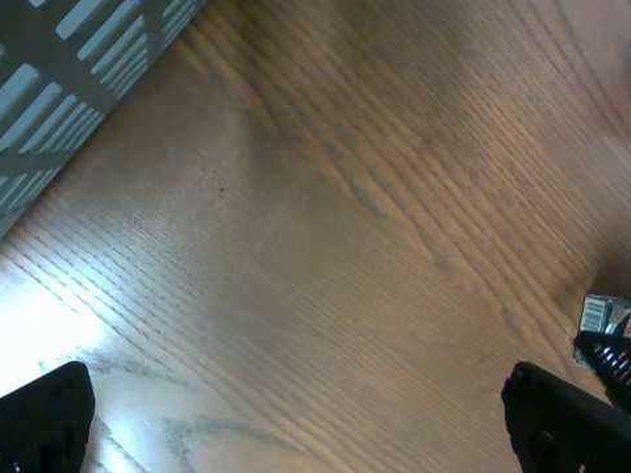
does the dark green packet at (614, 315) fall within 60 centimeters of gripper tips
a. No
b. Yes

b. Yes

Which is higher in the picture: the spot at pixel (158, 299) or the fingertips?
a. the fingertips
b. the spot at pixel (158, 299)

b. the spot at pixel (158, 299)

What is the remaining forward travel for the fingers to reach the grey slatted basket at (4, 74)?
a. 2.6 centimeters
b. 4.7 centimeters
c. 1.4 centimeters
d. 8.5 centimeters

b. 4.7 centimeters

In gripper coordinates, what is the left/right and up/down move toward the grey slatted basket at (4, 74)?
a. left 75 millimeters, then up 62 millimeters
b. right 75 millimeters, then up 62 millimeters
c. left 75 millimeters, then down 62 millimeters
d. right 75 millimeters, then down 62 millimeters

a. left 75 millimeters, then up 62 millimeters

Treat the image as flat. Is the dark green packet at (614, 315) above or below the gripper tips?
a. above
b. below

a. above

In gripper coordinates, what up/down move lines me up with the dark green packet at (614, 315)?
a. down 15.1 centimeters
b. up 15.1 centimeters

a. down 15.1 centimeters

